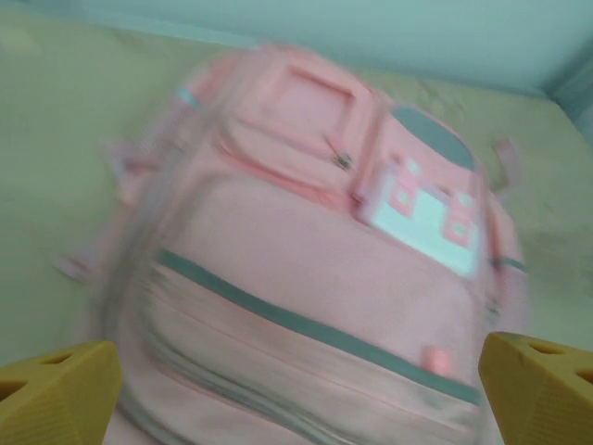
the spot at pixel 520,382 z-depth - 8 cm
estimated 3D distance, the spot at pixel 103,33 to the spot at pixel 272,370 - 40 cm
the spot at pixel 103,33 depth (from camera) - 40 cm
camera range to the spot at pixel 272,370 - 21 cm
